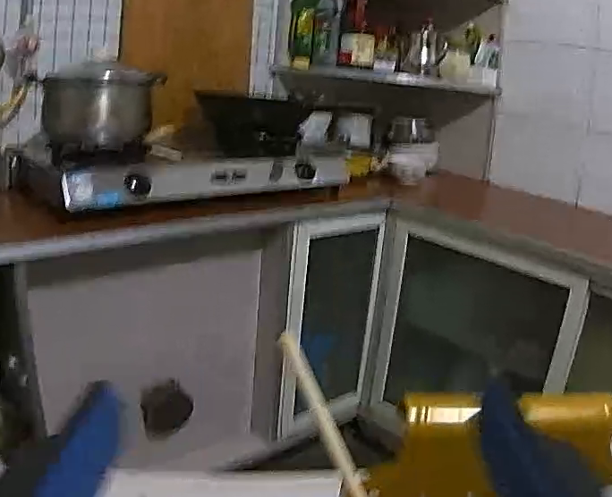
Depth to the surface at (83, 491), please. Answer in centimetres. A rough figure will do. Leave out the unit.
9
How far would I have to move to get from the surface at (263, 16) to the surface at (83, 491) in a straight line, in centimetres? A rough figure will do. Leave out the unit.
175
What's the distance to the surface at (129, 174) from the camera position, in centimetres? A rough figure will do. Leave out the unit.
98
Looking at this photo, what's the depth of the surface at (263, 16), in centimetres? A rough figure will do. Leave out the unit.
165
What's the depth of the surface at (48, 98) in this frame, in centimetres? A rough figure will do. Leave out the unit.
101
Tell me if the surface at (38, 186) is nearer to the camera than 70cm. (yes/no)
No
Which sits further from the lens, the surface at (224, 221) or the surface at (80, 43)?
surface at (80, 43)
